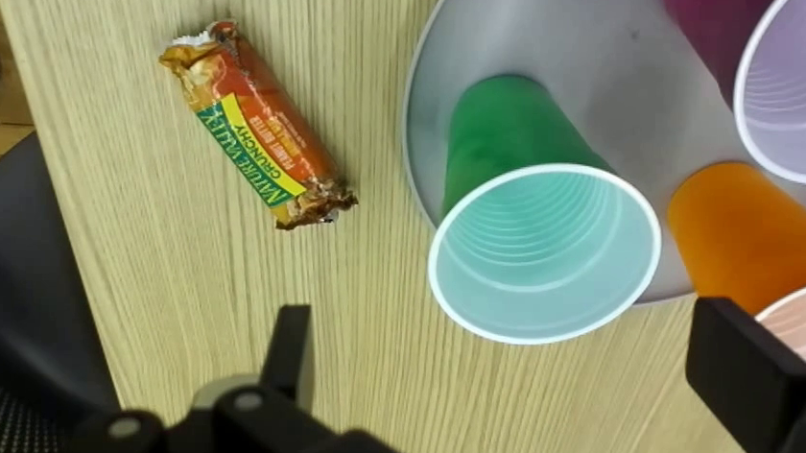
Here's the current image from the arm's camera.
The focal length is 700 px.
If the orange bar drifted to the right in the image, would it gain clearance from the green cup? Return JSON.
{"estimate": "no"}
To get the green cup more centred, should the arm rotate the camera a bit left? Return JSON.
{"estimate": "no"}
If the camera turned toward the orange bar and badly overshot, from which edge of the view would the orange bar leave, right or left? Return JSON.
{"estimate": "right"}
